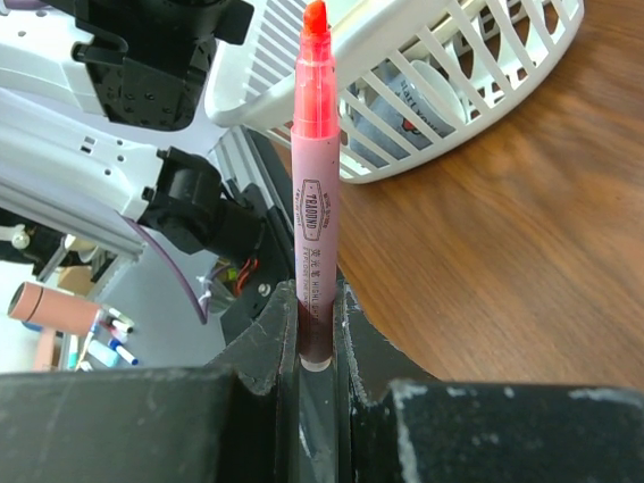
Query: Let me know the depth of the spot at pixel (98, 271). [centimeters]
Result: It's 110 centimeters away.
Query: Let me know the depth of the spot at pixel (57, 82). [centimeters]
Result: It's 30 centimeters away.
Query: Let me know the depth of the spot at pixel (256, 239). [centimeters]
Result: It's 51 centimeters away.
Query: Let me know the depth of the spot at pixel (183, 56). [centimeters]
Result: It's 28 centimeters away.
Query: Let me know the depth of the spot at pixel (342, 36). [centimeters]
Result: It's 27 centimeters away.
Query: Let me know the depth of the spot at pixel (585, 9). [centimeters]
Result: It's 35 centimeters away.
